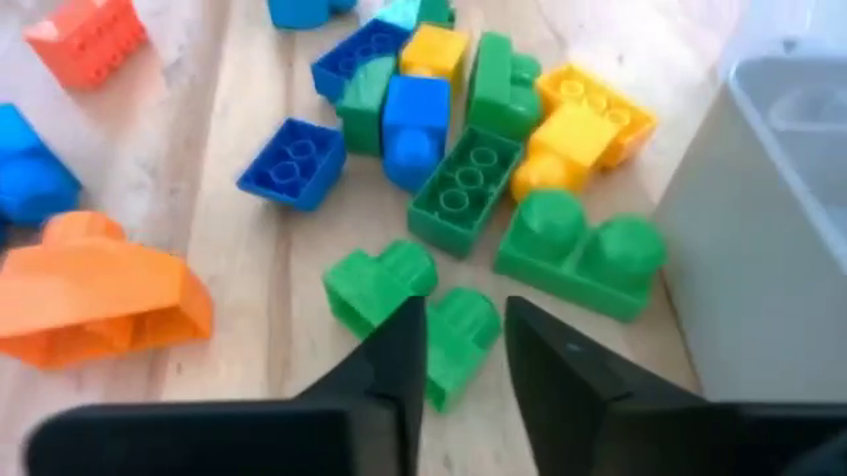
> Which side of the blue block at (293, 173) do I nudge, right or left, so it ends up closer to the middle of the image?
Left.
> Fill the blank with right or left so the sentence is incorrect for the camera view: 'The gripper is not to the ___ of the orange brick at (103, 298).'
Right.
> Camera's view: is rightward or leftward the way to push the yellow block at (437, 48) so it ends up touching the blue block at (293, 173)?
Leftward.
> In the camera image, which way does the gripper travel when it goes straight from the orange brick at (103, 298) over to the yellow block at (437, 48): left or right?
Right.
